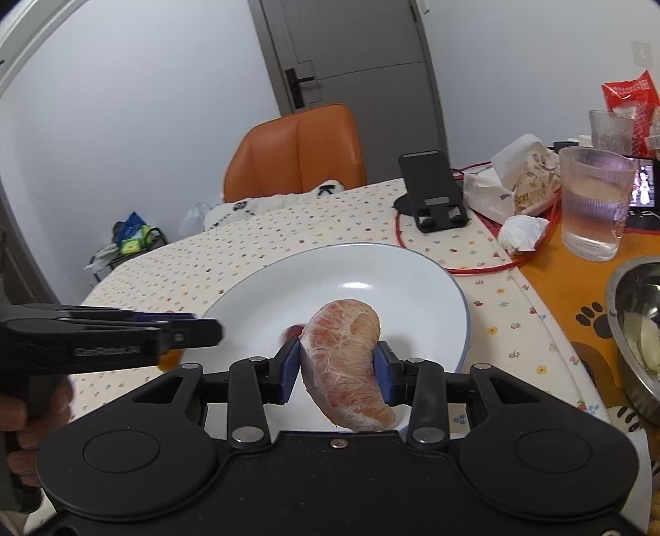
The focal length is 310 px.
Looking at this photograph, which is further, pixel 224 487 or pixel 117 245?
pixel 117 245

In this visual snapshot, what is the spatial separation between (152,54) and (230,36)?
513 mm

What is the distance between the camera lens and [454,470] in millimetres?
45

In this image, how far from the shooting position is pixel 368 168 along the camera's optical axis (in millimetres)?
1720

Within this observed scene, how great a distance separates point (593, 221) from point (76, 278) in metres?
3.099

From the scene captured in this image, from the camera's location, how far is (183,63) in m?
1.299

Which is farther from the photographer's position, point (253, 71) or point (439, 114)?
point (439, 114)

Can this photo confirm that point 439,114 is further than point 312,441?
Yes

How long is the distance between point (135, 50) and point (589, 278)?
221.9 cm

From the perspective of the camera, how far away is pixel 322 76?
1.420 meters

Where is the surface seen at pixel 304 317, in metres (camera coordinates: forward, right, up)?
(0.266, -0.031, -0.039)

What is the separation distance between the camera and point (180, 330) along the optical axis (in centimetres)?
16.4

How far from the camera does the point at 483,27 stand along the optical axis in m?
0.774

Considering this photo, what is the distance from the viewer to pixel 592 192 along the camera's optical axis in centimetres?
21.0

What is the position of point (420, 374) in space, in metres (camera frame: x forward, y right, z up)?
(0.088, 0.025, -0.031)

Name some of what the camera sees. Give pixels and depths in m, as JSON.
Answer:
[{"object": "peeled grapefruit segment", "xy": [347, 363], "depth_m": 0.123}, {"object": "white plate", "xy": [413, 280], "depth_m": 0.237}]

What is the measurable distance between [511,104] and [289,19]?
1.222 m

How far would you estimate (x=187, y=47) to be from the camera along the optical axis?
1.246m
